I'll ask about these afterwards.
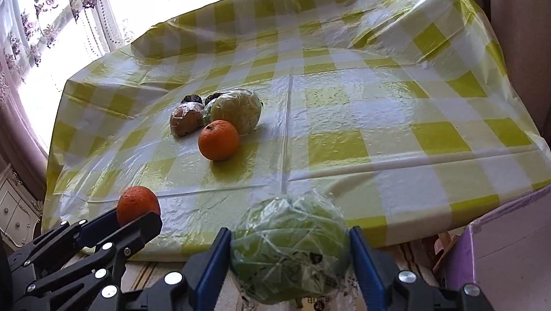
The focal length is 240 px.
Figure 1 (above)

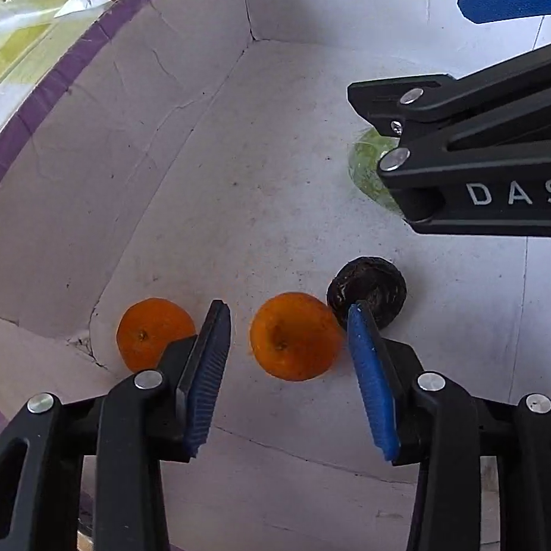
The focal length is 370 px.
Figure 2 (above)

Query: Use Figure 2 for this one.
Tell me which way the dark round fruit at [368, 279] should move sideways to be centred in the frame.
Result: left
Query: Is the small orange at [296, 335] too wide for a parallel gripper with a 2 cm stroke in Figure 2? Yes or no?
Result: yes
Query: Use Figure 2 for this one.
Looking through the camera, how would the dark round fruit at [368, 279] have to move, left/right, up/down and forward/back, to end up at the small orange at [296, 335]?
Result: left: 3.4 cm, down: 2.2 cm and back: 1.7 cm
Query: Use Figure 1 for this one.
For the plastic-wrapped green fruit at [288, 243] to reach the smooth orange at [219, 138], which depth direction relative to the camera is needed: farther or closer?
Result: farther
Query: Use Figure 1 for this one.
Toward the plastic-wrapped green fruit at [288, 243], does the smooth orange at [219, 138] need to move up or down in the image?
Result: down
